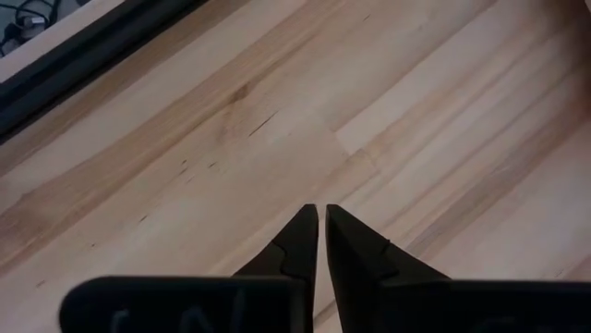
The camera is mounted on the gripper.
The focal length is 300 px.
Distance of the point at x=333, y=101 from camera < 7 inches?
No
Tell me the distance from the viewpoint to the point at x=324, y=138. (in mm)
234 millimeters
